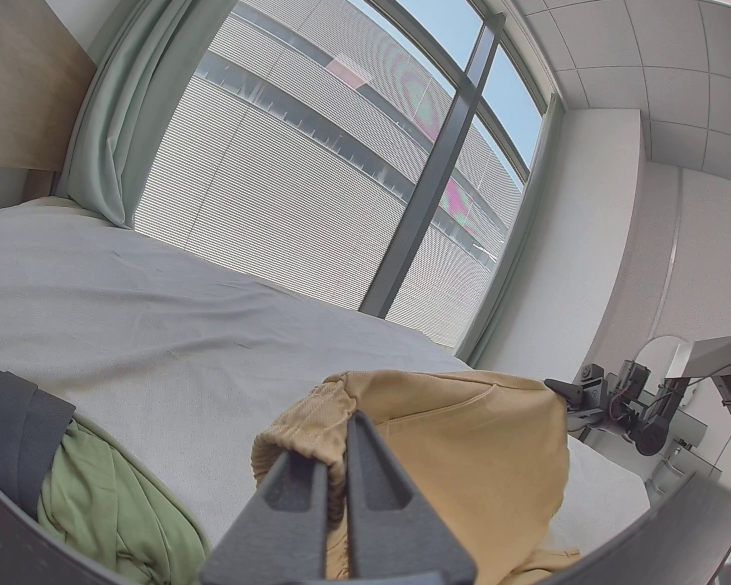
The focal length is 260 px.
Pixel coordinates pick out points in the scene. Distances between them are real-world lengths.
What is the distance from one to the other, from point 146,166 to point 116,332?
74.8 cm

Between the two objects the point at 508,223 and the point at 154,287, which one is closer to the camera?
the point at 154,287

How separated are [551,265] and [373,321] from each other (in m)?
1.596

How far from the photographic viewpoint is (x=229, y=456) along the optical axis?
8.52 inches

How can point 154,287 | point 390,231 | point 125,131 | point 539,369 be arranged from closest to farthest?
point 154,287 < point 125,131 < point 390,231 < point 539,369

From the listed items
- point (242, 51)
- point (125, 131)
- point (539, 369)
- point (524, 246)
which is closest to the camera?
point (125, 131)

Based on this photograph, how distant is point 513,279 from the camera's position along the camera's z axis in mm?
2028

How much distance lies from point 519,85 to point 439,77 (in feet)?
3.618

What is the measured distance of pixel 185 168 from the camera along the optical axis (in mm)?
784

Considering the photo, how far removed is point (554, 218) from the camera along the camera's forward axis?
1.903 metres

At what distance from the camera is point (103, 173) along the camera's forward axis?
51.0cm

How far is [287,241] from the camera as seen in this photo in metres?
1.162

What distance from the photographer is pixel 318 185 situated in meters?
1.158

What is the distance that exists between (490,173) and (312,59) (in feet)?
4.797

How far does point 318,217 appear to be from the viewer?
122.0 centimetres

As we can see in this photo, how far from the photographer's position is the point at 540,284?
188.9 cm

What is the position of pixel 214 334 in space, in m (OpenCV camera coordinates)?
(-0.264, 0.078, 0.408)

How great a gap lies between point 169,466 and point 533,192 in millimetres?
2567

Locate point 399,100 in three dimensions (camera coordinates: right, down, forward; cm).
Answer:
(22.1, -108.0, 125.6)

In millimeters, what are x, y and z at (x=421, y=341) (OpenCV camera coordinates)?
(301, 263, 1389)

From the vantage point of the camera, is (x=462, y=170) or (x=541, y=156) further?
(x=541, y=156)

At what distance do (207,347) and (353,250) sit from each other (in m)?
1.114

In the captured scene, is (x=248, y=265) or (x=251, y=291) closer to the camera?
(x=251, y=291)
